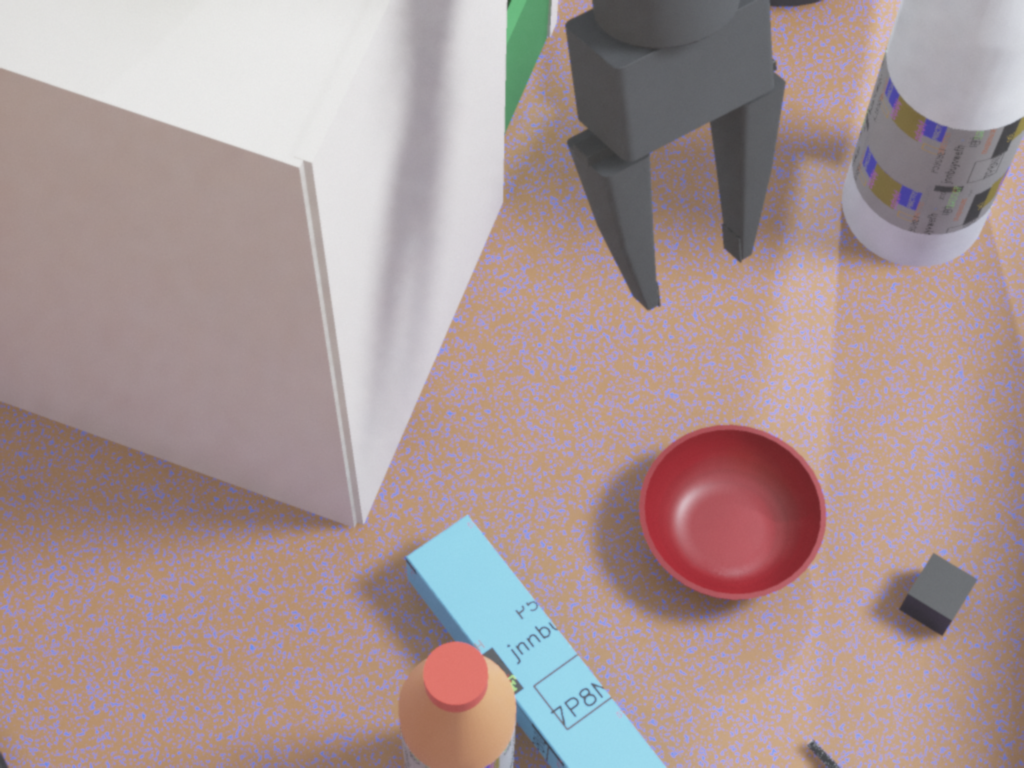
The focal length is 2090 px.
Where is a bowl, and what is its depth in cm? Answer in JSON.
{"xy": [732, 512], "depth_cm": 118.9}
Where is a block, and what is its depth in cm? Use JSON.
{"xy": [938, 594], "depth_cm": 114.5}
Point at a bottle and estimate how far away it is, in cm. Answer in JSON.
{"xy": [457, 711], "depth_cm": 96.8}
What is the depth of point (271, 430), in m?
1.097
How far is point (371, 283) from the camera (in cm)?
100.1
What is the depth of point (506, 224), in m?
1.271
